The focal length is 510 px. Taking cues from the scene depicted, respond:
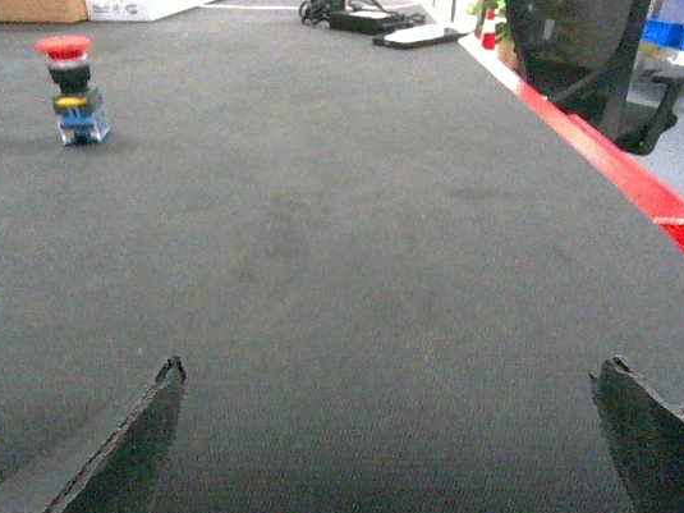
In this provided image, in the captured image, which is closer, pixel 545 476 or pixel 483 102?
pixel 545 476

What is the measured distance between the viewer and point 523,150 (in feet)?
1.417

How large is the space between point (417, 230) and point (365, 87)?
35.2cm

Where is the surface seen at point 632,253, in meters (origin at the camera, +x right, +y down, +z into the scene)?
(0.164, -0.001, 0.290)

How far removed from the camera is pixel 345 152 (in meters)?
0.416

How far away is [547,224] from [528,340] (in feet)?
0.375

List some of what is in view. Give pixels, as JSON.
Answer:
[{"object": "office chair", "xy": [579, 17]}]

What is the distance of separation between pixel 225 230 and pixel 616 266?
22.0 centimetres

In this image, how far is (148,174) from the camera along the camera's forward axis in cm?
37.3

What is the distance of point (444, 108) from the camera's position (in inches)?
21.23

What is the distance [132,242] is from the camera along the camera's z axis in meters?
0.292

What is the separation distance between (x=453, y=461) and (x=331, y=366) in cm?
6.0

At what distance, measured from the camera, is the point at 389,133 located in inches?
18.20

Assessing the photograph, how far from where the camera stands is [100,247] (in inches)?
11.29

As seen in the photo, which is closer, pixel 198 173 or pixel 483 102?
pixel 198 173

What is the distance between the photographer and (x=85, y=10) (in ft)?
3.645

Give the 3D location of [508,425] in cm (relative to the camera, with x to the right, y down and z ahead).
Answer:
(6.4, 6.5, 19.8)

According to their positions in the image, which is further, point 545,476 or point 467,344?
point 467,344
